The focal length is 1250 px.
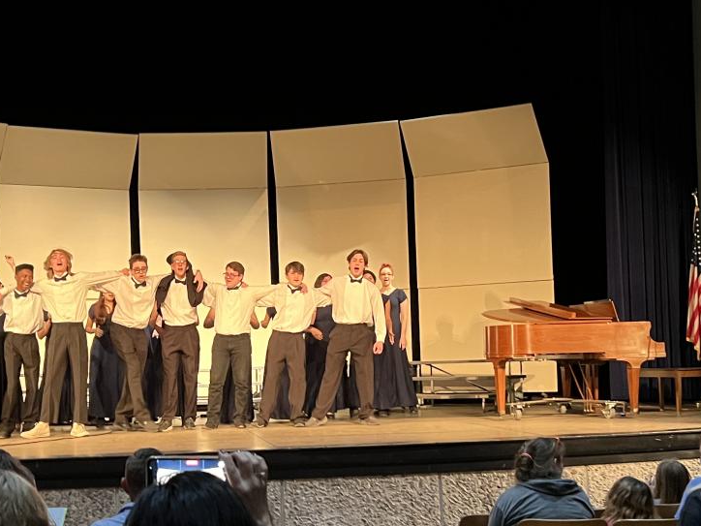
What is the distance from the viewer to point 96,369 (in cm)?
1068

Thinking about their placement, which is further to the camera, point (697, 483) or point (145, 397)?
point (145, 397)

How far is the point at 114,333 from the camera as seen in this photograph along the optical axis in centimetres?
1010

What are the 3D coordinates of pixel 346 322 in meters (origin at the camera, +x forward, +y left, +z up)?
(10.77, 0.04, -0.51)

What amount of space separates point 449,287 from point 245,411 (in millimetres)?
4249

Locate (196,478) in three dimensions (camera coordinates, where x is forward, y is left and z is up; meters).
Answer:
(1.72, 0.22, -0.30)

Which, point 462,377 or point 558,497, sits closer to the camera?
point 558,497

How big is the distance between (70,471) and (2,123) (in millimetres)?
7426

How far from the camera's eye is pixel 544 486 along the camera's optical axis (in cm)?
495

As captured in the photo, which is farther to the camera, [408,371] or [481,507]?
[408,371]

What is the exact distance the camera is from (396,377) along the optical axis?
12.1 meters

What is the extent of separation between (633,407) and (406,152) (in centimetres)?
500

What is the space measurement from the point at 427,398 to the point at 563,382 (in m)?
1.68

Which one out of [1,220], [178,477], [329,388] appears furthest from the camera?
[1,220]

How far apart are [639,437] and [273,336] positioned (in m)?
3.68

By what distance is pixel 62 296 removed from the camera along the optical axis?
9.92 meters

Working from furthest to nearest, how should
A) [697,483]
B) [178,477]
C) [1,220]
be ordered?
[1,220] > [697,483] > [178,477]

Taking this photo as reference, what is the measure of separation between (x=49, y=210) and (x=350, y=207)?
3410mm

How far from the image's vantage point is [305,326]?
1056cm

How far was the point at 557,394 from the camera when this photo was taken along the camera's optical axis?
13.7 meters

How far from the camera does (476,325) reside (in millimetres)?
13980

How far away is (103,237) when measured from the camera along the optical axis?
14082 mm

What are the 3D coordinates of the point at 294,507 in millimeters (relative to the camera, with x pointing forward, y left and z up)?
(7002, 315, -1384)
